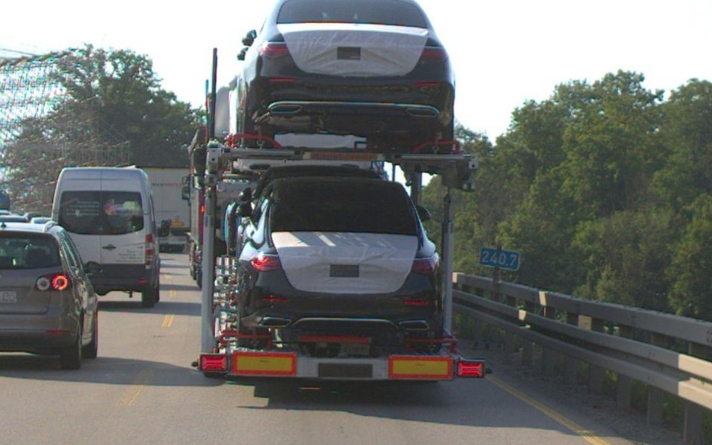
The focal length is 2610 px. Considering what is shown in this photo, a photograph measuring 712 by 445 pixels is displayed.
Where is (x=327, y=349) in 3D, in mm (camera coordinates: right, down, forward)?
(-252, 1124, 23259)

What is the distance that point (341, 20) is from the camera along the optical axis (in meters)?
22.9

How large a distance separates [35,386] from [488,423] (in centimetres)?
531

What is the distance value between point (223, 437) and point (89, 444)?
1.29 meters

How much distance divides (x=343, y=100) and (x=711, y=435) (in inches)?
176

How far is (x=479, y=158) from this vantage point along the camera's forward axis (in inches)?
932

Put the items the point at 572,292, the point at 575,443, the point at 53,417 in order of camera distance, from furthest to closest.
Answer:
the point at 572,292 > the point at 53,417 > the point at 575,443

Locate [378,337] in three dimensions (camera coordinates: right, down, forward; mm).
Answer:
(209, 1068, 24294)

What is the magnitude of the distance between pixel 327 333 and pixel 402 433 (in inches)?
179

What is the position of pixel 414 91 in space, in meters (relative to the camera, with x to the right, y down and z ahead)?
(0.50, -1.11, 22.49)

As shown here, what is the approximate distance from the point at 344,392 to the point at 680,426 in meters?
3.82

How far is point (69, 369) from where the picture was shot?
2713 centimetres

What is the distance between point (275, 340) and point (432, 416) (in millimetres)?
2283

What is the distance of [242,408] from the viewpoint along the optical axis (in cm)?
2193

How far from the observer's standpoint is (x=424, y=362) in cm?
2273

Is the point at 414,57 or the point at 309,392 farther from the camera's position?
the point at 309,392

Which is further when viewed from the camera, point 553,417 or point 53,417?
point 553,417

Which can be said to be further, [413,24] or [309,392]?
[309,392]

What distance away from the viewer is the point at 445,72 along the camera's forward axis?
74.1 ft

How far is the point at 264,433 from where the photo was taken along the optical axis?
63.5 feet

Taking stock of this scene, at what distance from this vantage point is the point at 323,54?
22.5m

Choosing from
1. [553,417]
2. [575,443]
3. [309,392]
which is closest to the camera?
[575,443]

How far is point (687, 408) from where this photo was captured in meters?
22.4
